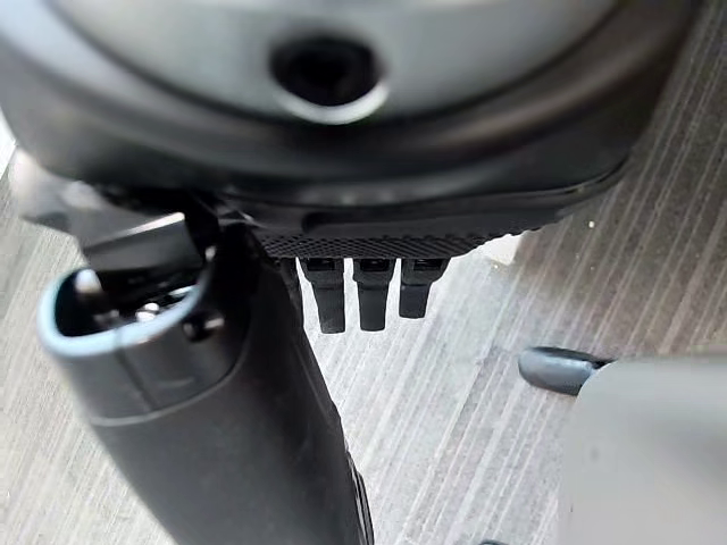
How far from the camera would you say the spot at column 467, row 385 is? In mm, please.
533

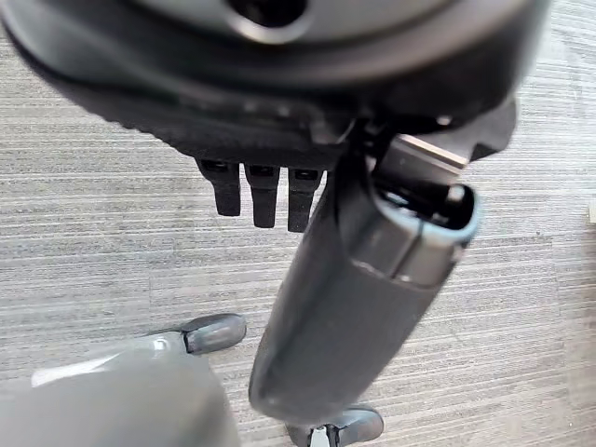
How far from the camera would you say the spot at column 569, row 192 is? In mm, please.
809

